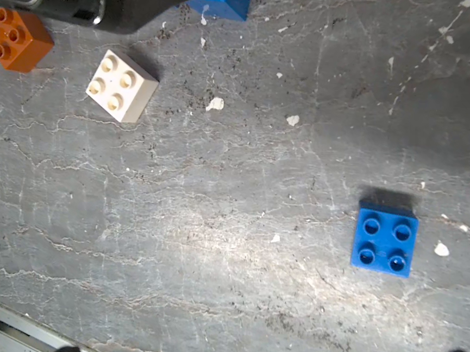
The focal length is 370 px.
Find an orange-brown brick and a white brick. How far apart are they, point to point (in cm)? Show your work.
Orange-brown brick: pixel (16, 33), depth ≈ 24.7 cm
White brick: pixel (120, 88), depth ≈ 22.9 cm
Offset across the image ≈ 8.6 cm
Depth offset = 24.7 - 22.9 = 1.8 cm
Distance = √(offset across the image² + depth offset²) = √(8.6² + 1.8²) = 8.8 cm
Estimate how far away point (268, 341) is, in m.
0.241
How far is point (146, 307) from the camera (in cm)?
26.0
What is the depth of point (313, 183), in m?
0.227
